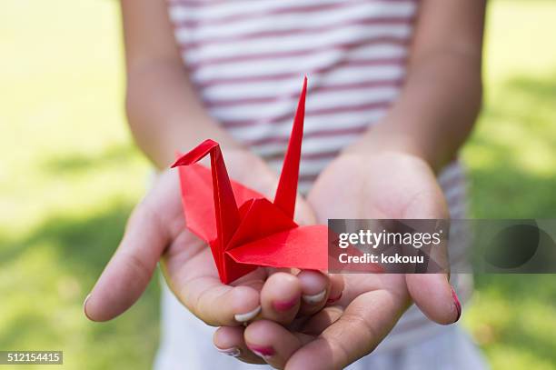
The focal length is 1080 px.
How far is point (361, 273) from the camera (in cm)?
50.6
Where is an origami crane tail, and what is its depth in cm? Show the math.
Location: (291, 162)
Opposite edges: (285, 213), (305, 76)
Size in pixels = √((305 − 285)² + (213 − 76)²) = 138 px
True size ≈ 6.5 cm
Distance from the camera = focal length × true size / size in pixels = 1080 × 6.5 / 138 = 50.9 cm
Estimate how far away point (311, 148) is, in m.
0.628
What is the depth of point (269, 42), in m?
0.645
